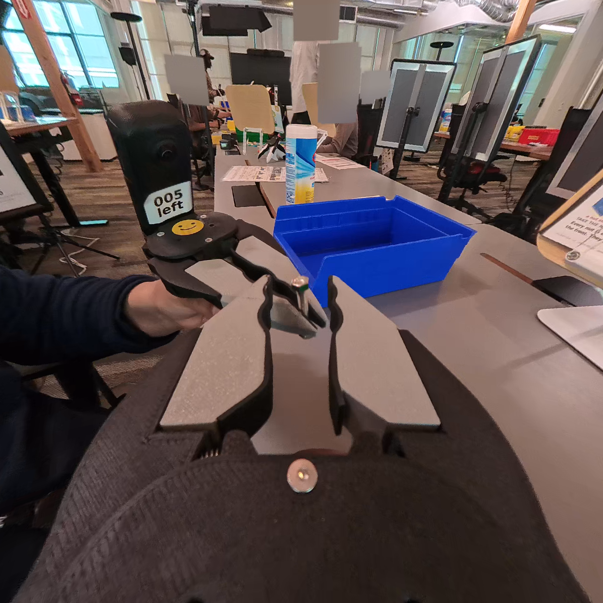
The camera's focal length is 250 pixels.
| camera-to-spot at <494, 173> distance | 247 cm. |
| camera-to-spot at <13, 331> distance | 28 cm. |
| camera-to-spot at <72, 128> distance | 370 cm. |
| camera-to-spot at <525, 391> distance | 30 cm. |
| camera-to-spot at <76, 437> distance | 27 cm. |
| camera-to-spot at <520, 36> distance | 451 cm. |
| depth at the spot at <511, 163> | 426 cm. |
| range the spot at <520, 36> to the spot at <13, 331> | 764 cm. |
